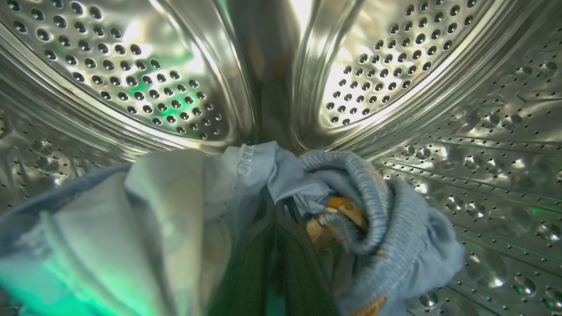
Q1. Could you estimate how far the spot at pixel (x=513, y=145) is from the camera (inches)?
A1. 6.6

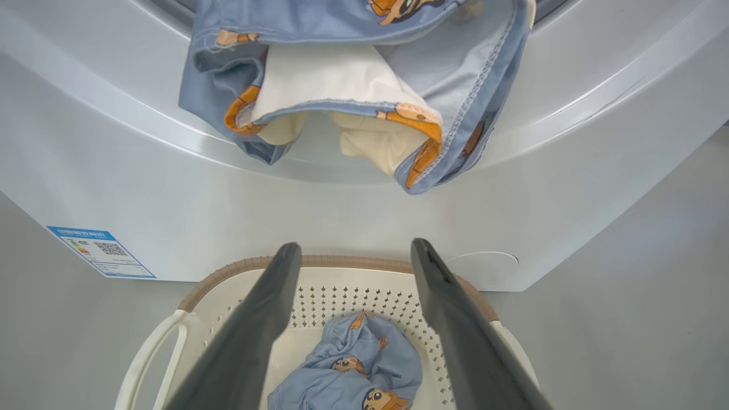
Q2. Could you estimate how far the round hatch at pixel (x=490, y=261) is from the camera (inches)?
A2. 13.4

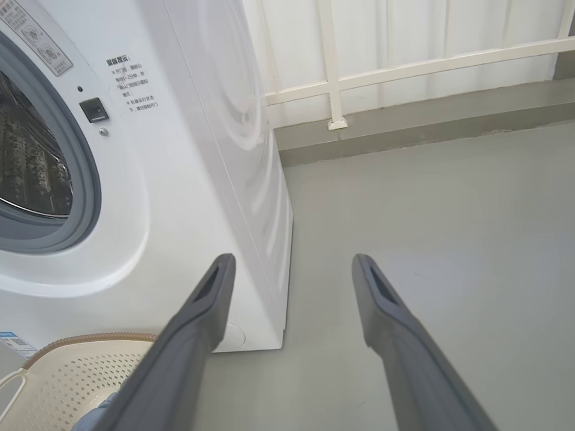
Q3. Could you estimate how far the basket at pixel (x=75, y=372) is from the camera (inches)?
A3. 18.9

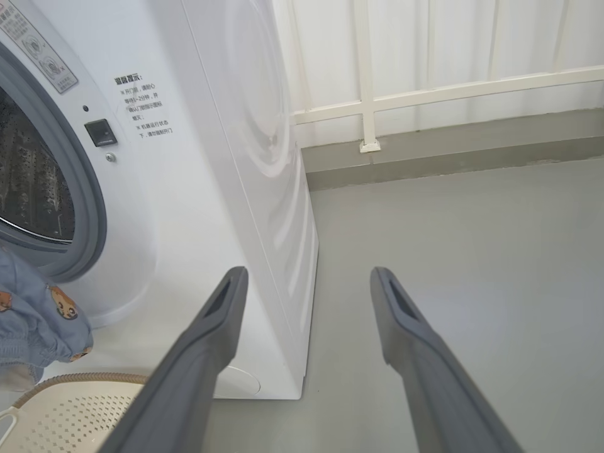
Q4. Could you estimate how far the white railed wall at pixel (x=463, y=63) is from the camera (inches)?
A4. 33.9

